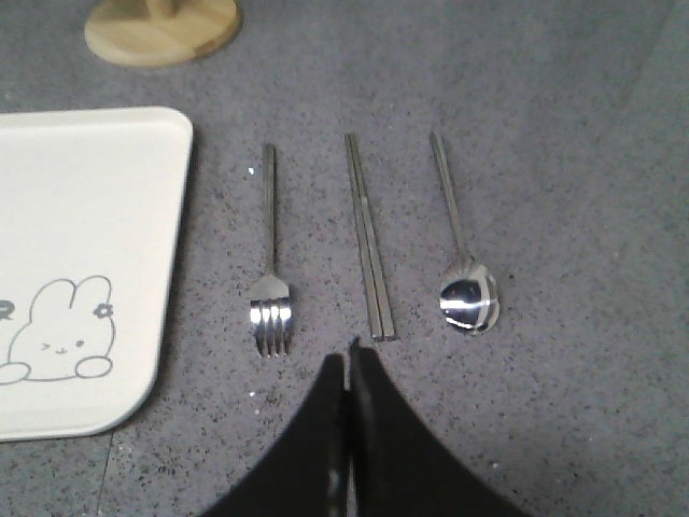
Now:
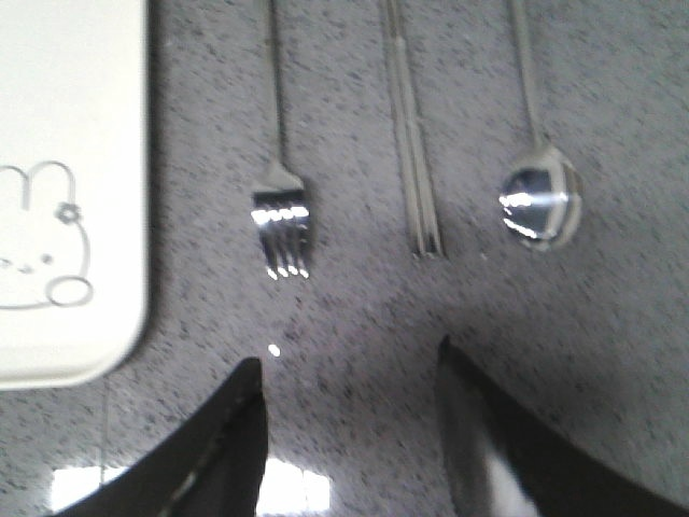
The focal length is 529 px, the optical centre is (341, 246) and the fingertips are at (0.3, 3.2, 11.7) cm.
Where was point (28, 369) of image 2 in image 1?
[48, 425]
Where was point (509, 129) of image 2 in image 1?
[444, 253]
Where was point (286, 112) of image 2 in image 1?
[279, 243]
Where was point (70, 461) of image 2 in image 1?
[68, 508]
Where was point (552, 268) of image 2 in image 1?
[483, 347]
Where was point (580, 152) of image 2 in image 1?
[498, 268]
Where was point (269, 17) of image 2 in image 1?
[272, 186]
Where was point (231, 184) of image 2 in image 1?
[234, 290]
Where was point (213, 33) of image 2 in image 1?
[231, 197]
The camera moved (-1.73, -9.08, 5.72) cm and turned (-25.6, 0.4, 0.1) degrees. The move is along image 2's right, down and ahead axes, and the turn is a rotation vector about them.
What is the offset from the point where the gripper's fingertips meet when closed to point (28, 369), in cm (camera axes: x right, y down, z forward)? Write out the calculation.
Same point in image 1: (48, 425)
Lens distortion: small
Corrected for the turn = (48, 425) rotated by (25.6, -0.4, -0.1) degrees = (57, 183)
Shift in y = 183 - 369 = -186 px
Pixels from centre = 183 - 246 = -63 px
Depth = (focal length * move down - pixels from centre * move ahead) / shift = (529 * (-9.08) - (-63) * 5.72) / (-186) = (-4803.32 - (-360.36)) / (-186) = -4442.96 / (-186) = 23.9 cm
Right of the camera: about -14.0 cm
Down from the camera: about 5.5 cm
From the fingertips = (right, down, depth) - fingertips = (-14.0, 5.5, 23.9) - (0.3, 3.2, 11.7) = (-14.3, 2.3, 12.2) cm
Between the fingers? no
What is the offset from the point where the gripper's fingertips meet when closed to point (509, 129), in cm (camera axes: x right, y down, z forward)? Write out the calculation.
Same point in image 1: (444, 253)
Lens distortion: small
Corrected for the turn = (444, 253) rotated by (25.6, -0.4, -0.1) degrees = (450, 1)
Shift in y = 1 - 129 = -128 px
Pixels from centre = 1 - 246 = -245 px
Depth = (focal length * move down - pixels from centre * move ahead) / shift = (529 * (-9.08) - (-245) * 5.72) / (-128) = (-4803.32 - (-1401.4)) / (-128) = -3401.92 / (-128) = 26.6 cm
Right of the camera = (x - centre x) * depth / focal length = (509 - 341) * 26.6 / 529 = 8.4 cm
Down from the camera = (y - centre y) * depth / focal length = (129 - 246) * 26.6 / 529 = -5.9 cm
From the fingertips = (right, down, depth) - fingertips = (8.4, -5.9, 26.6) - (0.3, 3.2, 11.7) = (8.1, -9.1, 14.9) cm
Between the fingers? no
